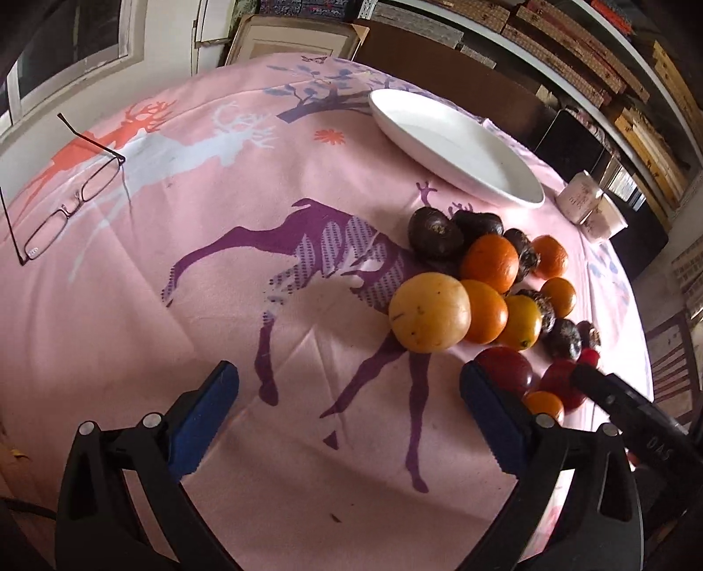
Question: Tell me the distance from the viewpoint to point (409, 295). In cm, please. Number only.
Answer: 12.8

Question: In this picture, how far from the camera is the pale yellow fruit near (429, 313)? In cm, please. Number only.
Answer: 12.0

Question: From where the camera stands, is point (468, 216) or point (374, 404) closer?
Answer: point (374, 404)

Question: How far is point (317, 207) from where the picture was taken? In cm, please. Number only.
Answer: 18.4

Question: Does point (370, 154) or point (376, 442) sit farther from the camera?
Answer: point (370, 154)

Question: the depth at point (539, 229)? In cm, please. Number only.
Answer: 27.6

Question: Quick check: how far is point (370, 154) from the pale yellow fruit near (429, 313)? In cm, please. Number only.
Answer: 18.6

